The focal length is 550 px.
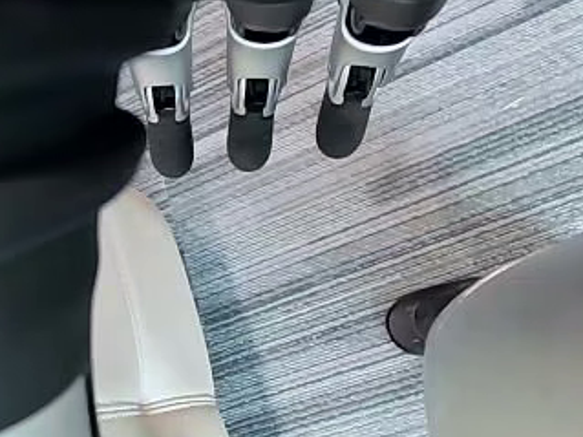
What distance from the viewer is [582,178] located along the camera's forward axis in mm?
555

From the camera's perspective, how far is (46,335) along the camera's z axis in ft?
0.211

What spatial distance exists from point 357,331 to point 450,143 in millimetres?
213

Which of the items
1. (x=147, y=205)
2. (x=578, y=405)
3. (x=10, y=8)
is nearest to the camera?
(x=10, y=8)

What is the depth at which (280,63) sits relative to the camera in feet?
0.506

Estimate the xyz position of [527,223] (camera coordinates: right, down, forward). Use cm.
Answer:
(21.8, 0.5, 55.9)

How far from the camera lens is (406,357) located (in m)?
0.567

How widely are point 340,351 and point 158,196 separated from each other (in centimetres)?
27.7

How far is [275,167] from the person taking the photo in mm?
628

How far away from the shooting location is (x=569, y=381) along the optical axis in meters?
0.147

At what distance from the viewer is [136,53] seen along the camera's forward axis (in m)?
0.064

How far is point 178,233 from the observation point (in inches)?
25.36

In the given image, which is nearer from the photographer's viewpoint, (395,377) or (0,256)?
(0,256)

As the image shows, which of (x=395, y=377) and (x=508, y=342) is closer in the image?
(x=508, y=342)

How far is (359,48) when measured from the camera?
0.137 m

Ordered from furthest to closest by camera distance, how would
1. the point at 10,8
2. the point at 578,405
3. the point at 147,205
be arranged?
the point at 147,205, the point at 578,405, the point at 10,8

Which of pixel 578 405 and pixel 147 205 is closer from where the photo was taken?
pixel 578 405

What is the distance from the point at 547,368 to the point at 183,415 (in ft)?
1.263

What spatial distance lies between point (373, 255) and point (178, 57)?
0.474 meters

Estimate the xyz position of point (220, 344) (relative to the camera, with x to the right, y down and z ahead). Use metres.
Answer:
(-0.080, 0.140, 0.610)

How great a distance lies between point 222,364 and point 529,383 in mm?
486

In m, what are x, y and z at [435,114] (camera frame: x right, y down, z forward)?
(0.146, -0.108, 0.595)

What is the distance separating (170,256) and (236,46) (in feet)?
1.426
